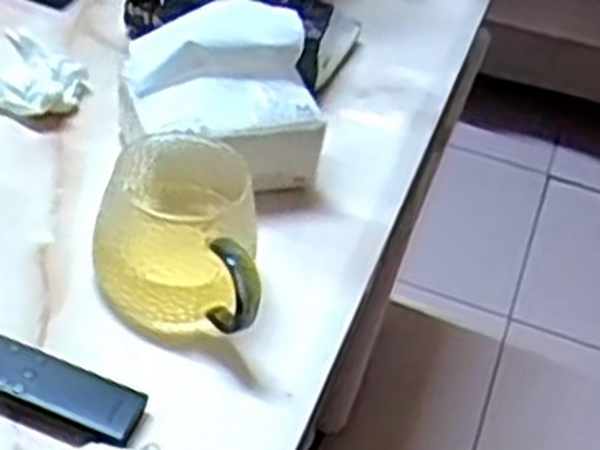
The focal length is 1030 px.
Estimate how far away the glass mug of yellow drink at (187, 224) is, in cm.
61.1
